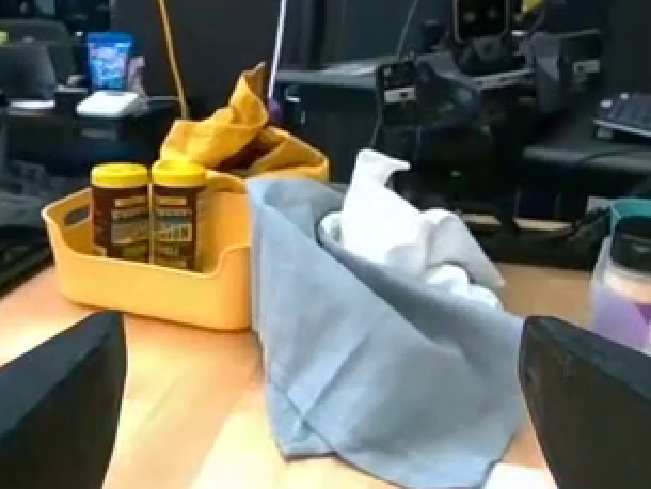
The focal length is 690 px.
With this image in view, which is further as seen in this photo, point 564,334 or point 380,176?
point 380,176

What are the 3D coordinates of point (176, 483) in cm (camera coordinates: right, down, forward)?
(-8.2, 12.9, 37.0)

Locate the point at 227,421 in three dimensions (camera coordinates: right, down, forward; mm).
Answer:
(-62, 110, 427)

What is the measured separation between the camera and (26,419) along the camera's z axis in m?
0.070

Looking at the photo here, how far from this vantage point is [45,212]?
1.859 feet

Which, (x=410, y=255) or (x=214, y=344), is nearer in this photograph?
(x=410, y=255)

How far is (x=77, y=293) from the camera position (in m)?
0.567

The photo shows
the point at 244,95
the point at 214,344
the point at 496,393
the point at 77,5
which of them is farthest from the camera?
the point at 77,5

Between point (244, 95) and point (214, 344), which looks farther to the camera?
point (244, 95)

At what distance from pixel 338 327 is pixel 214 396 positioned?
0.311ft

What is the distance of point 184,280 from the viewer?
536 millimetres

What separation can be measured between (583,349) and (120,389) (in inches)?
2.57

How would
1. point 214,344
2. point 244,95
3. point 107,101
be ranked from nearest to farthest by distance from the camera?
point 214,344, point 244,95, point 107,101

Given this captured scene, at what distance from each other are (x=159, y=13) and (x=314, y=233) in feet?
7.249

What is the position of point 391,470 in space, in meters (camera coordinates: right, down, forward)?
(0.035, 0.125, 0.392)

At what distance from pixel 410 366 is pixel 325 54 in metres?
0.922

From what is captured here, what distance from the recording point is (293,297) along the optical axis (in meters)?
0.461

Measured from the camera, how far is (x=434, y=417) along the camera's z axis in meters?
0.428

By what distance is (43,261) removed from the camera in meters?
0.649

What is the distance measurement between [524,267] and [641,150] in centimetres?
49.8

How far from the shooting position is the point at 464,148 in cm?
72.7

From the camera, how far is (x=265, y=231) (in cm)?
48.3

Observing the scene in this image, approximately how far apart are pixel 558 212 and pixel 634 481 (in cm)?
103.6
